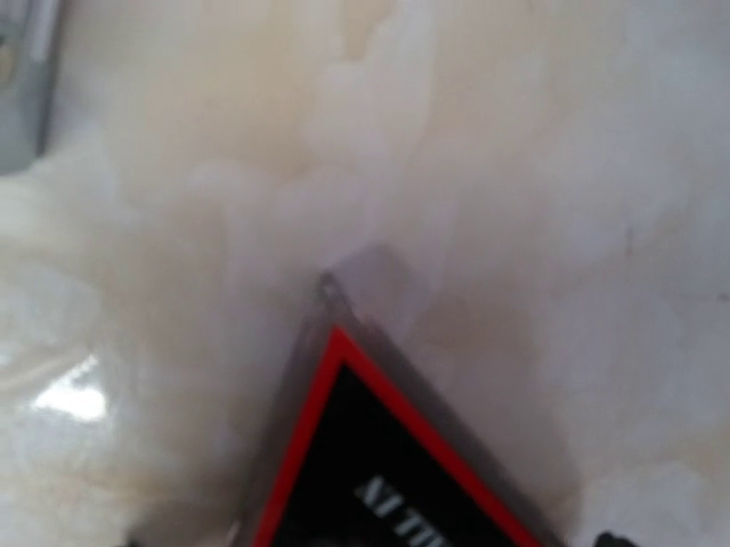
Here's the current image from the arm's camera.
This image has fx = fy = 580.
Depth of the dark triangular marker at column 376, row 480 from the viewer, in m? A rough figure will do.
0.08m

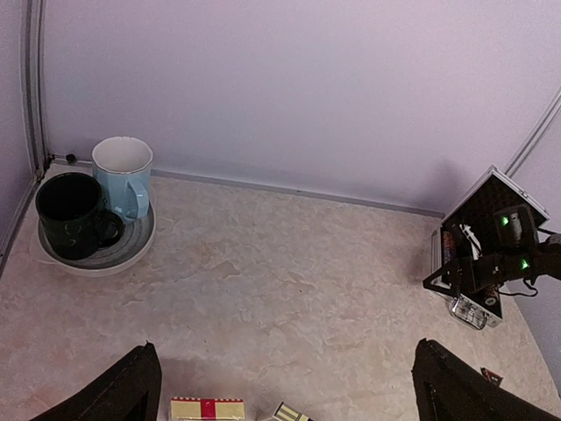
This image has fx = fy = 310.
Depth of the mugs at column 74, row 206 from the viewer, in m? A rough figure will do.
0.36m

